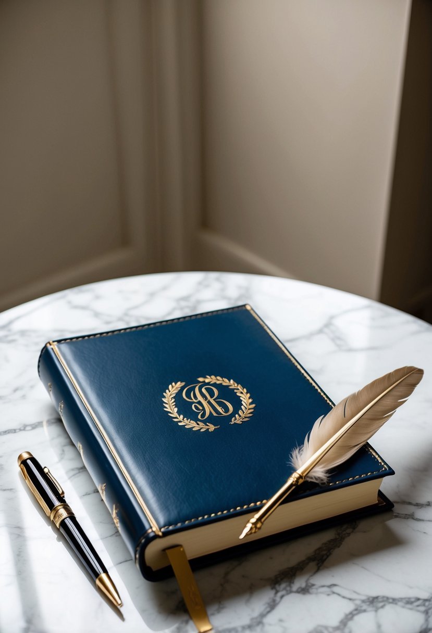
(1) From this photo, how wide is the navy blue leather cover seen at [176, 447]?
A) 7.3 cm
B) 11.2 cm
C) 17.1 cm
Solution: C) 17.1 cm
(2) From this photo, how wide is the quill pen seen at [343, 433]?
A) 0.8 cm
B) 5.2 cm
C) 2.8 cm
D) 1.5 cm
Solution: C) 2.8 cm
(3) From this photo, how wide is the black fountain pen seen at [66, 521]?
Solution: 1.2 cm.
